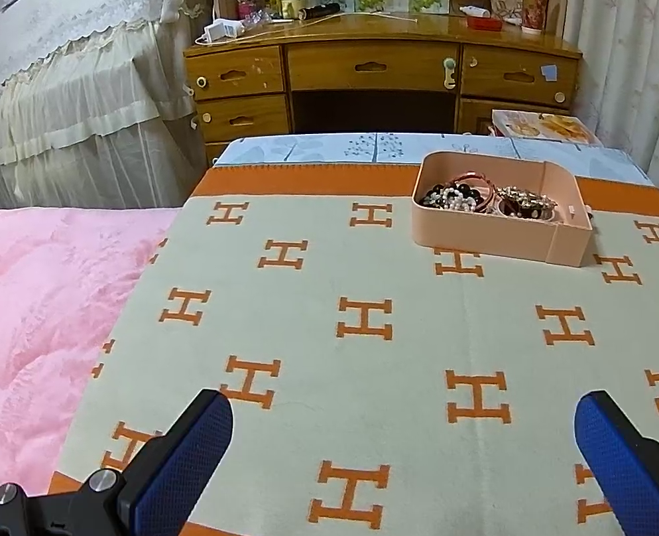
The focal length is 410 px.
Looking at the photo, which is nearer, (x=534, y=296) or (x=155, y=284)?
(x=534, y=296)

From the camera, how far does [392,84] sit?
106.2 cm

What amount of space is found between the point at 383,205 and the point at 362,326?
176 millimetres

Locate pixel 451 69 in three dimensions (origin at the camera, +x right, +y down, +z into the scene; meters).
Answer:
(0.316, -0.549, 0.991)

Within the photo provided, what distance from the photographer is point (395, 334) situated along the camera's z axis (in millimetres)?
324

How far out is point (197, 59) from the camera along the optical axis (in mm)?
1111

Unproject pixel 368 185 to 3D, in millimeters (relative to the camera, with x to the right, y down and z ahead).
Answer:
(47, -102, 494)

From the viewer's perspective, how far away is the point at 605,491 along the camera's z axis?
72mm

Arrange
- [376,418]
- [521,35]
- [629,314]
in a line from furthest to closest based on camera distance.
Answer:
1. [521,35]
2. [629,314]
3. [376,418]

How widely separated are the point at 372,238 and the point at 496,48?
0.848 m

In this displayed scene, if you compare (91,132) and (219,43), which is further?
(91,132)

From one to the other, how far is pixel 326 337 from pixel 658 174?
0.692 metres

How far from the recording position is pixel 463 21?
45.33 inches

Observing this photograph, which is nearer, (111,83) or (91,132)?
(111,83)

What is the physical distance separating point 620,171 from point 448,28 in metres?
0.797

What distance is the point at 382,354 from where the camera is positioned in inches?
12.25

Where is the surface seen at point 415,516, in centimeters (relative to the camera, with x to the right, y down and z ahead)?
(4.7, 15.3, 21.4)

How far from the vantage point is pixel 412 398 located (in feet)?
0.914

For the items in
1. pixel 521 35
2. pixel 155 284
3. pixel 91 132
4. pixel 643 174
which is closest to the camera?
pixel 155 284

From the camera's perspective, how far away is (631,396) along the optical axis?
0.242m

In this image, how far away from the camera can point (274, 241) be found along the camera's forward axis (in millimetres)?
432

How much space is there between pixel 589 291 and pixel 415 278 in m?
0.170

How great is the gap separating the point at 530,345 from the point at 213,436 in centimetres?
27.5
